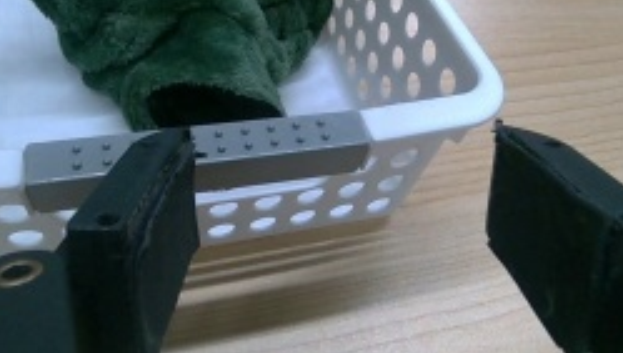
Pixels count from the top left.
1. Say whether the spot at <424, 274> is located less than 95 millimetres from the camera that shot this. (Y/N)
N
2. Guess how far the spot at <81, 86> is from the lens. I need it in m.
Somewhere near 0.223 metres.
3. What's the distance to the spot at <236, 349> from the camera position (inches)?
It's about 6.9 inches away.
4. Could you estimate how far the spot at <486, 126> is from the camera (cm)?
25.1 centimetres.
